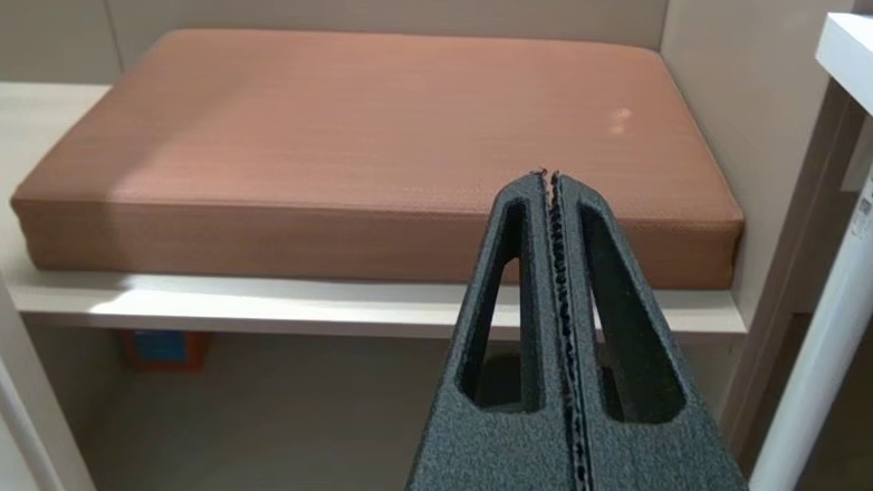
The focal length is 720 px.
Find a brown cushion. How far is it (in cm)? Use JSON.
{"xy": [385, 132], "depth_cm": 76.6}
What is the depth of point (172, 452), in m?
0.954
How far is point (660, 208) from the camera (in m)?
0.676
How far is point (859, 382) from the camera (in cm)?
116.8
